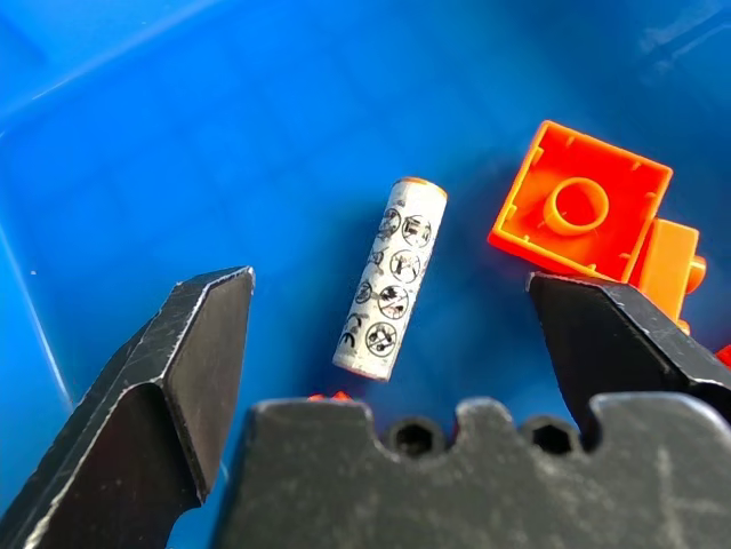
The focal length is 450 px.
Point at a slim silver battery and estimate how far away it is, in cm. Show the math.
Pixel: (369, 343)
Edge pixels: (359, 373), (425, 180)
Size in pixels = √((425 - 359)² + (373 - 180)²) = 204 px
Physical size ≈ 4.9 cm
Distance from the camera = focal length · physical size / size in pixels = 450 · 4.9 / 204 = 10.8 cm
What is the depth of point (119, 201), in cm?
13.1
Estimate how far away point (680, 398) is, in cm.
5.5
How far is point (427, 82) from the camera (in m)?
0.13
